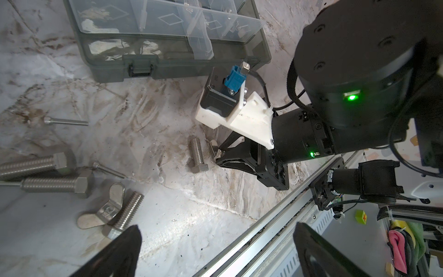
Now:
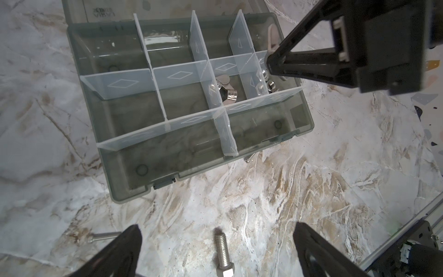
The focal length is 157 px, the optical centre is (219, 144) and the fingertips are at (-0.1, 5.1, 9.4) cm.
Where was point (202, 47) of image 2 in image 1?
out of view
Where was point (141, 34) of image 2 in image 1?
out of view
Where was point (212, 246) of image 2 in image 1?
[186, 151]
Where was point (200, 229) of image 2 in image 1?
[175, 134]
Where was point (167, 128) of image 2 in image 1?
[143, 19]
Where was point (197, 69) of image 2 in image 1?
out of view
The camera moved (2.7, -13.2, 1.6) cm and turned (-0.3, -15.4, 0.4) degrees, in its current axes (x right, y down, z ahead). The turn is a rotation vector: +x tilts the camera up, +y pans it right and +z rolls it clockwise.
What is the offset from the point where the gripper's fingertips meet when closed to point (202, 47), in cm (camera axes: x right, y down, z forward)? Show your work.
In image 1: out of view, so can't triangulate
Depth by eye ≈ 20.4 cm
Right of the camera ≈ -2.2 cm
Down from the camera ≈ -11.9 cm
From the fingertips = (right, down, depth) - fingertips = (-2.2, -11.9, 20.4) - (-0.1, 5.1, 9.4) = (-2.1, -17.0, 11.0) cm
Would the fingertips close on that exact spot? no
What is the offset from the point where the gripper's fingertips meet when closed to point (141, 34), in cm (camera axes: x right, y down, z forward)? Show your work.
In image 1: out of view, so can't triangulate
Depth by eye ≈ 18.2 cm
Right of the camera ≈ -9.1 cm
Down from the camera ≈ -12.0 cm
From the fingertips = (right, down, depth) - fingertips = (-9.1, -12.0, 18.2) - (-0.1, 5.1, 9.4) = (-9.0, -17.1, 8.8) cm
Would the fingertips close on that exact spot? no
